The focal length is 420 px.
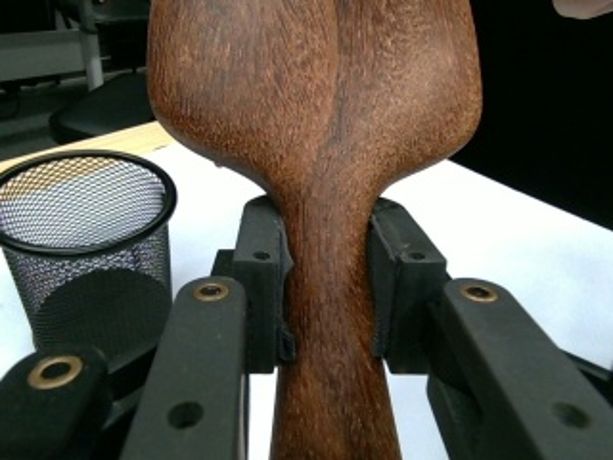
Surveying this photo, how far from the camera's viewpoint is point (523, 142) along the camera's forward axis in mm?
778

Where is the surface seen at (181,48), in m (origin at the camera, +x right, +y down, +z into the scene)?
(-0.026, -0.037, 0.084)

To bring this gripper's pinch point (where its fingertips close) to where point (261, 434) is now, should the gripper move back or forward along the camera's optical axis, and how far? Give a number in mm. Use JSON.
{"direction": "forward", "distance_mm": 112}

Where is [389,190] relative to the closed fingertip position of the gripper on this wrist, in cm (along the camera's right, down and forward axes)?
(8.3, -4.4, 33.7)

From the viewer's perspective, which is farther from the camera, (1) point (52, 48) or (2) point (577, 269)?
(1) point (52, 48)

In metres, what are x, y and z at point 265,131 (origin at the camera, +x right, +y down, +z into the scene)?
(-0.008, -0.020, 0.082)

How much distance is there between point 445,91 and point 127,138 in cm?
47.2

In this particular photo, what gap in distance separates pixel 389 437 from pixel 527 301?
0.32 meters

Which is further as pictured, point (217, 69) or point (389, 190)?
point (389, 190)

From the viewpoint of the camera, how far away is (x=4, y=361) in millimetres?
228

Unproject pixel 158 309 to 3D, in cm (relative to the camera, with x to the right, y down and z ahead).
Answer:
(-8.5, 4.5, 23.4)

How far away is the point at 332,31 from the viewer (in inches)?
3.29

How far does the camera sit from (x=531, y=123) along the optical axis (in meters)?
0.76

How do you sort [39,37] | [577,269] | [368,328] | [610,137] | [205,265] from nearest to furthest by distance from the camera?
[368,328] < [205,265] < [577,269] < [610,137] < [39,37]

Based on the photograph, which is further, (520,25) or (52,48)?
(52,48)

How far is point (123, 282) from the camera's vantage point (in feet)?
0.65

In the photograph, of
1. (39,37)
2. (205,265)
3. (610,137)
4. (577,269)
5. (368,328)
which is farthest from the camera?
(39,37)

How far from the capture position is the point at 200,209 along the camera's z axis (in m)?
0.37

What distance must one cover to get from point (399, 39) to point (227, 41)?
0.04 metres

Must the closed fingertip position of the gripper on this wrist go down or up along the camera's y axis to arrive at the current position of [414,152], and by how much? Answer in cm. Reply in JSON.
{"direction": "up", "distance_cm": 1.8}

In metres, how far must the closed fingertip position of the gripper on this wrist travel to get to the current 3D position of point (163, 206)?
0.12

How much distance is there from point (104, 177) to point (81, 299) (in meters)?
0.08

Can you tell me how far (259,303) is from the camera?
0.08 metres

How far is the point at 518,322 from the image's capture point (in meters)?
0.07

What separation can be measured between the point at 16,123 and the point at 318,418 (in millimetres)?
2056

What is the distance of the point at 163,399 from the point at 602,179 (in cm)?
85.8

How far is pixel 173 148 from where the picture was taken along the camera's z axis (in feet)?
1.45
